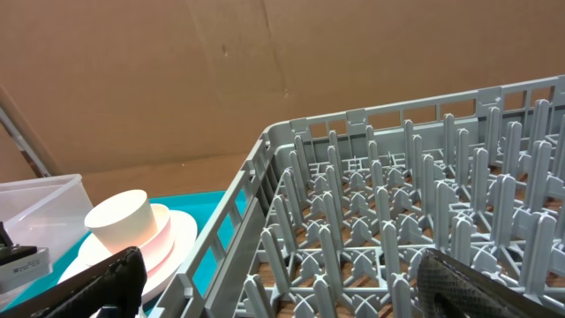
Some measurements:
Give me the fingertip distance to the dish rack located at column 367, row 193.
[A] 182mm
[B] 337mm
[C] 53mm
[D] 98mm
=> [B] 337mm
